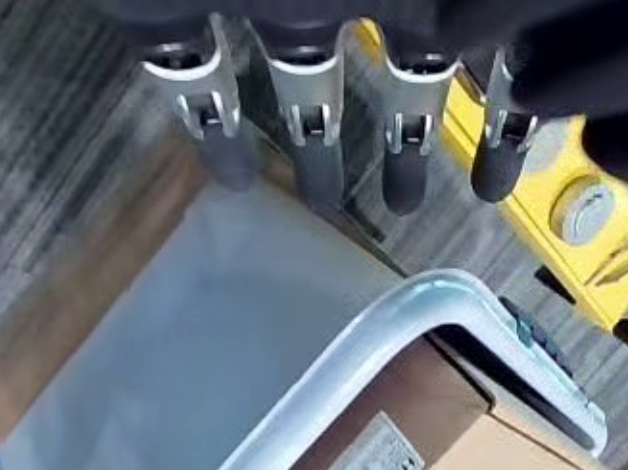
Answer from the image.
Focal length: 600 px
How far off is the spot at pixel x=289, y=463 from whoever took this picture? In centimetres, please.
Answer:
35.6 centimetres
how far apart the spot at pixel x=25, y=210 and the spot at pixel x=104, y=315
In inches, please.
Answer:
7.3 inches
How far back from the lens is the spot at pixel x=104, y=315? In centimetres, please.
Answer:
61.4 centimetres
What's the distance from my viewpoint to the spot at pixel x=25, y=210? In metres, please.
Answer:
0.722 metres
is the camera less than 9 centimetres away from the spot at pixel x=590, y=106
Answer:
yes
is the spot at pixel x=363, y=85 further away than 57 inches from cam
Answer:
no
